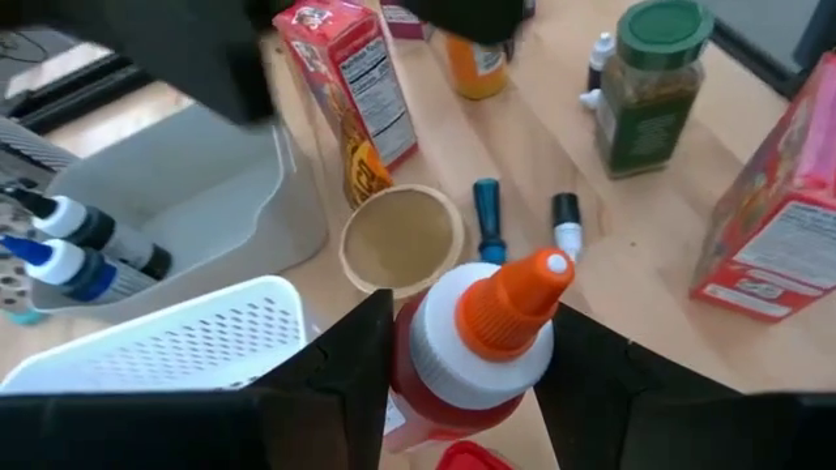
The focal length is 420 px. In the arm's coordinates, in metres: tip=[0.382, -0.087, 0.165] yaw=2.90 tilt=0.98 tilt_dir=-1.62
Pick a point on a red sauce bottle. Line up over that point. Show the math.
Red sauce bottle: pixel (473, 341)
Going straight down, the gripper lands at: (520, 429)
Gap right in the picture ≈ 0.007 m, ignoring height (the point only appears left of the landing spot because of the viewpoint)
Gap up in the picture ≈ -0.019 m, ignoring height (the point only appears above the landing spot because of the viewpoint)
Picture right, in the arm's axes = (cos(yaw), sin(yaw)) = (cos(2.90), sin(2.90)) = (-0.971, 0.239)
Picture up, in the arm's axes = (-sin(yaw), cos(yaw)) = (-0.239, -0.971)
Move = gap right · picture right + gap up · picture up = 0.007 · (-0.971, 0.239) + (-0.019) · (-0.239, -0.971) = (-0.002, 0.020) m
Target = tip + move = (0.382, -0.087) + (-0.002, 0.020) = (0.380, -0.067) m
Length of the move = √((-0.002)² + 0.020²) = 0.02010 m
Lined up before the move (within 0.02 m)? 0.02010 ≥ 0.02, so no
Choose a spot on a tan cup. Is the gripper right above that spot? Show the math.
Tan cup: pixel (401, 240)
Going straight down, the gripper lands at: (520, 429)
Gap right in the picture ≈ -0.037 m
Gap up in the picture ≈ 0.065 m
Picture right, in the arm's axes = (cos(yaw), sin(yaw)) = (cos(2.90), sin(2.90)) = (-0.971, 0.239)
Picture up, in the arm's axes = (-sin(yaw), cos(yaw)) = (-0.239, -0.971)
Move = gap right · picture right + gap up · picture up = -0.037 · (-0.971, 0.239) + 0.065 · (-0.239, -0.971) = (0.020, -0.072) m
Target = tip + move = (0.382, -0.087) + (0.020, -0.072) = (0.402, -0.159) m
Length of the move = √(0.020² + (-0.072)²) = 0.075 m
Lined up (within 0.02 m)? 0.075 ≥ 0.02, so no
